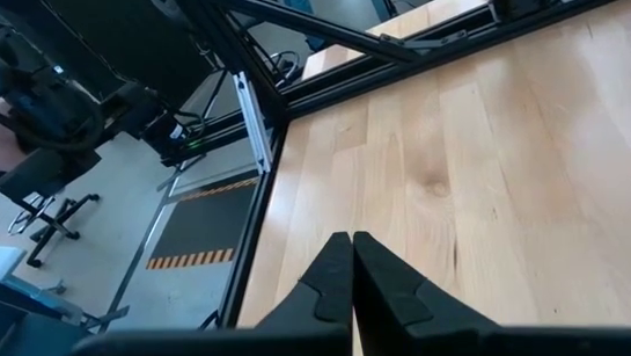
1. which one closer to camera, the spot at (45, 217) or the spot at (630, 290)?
the spot at (630, 290)
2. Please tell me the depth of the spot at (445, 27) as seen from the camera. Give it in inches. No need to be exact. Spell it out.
twenty-one inches
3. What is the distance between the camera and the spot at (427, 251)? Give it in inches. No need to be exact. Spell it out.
thirteen inches
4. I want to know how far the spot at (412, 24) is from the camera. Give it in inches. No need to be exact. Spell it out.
twenty-four inches
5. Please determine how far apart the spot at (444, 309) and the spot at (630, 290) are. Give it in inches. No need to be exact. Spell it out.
ten inches
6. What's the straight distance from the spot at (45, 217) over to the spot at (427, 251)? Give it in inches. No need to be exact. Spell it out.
one hundred seventeen inches
